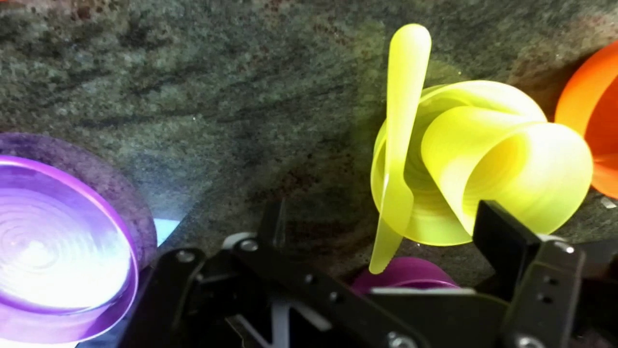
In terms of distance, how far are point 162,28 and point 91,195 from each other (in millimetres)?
133

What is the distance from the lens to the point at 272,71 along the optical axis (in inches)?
9.77

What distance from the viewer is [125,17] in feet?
0.75

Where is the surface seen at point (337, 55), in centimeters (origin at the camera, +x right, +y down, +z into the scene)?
(1.8, -8.3, 24.6)

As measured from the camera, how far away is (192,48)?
0.24 m

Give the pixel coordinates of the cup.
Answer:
(545, 179)

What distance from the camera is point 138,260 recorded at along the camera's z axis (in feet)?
0.98

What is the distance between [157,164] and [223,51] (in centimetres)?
10.2

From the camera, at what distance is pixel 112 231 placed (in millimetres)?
292

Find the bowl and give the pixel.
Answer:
(483, 89)

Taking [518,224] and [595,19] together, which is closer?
[518,224]

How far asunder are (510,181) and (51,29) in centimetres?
30.9

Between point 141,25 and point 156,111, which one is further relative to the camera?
point 156,111

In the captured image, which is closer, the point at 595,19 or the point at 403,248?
the point at 595,19

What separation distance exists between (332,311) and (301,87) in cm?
19.8

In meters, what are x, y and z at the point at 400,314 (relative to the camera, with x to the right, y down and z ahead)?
(0.022, 0.034, 0.087)

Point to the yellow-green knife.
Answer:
[402,121]

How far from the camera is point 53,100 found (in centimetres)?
24.9

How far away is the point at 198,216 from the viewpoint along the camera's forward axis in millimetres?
297

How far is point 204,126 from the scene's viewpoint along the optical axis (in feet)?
0.86
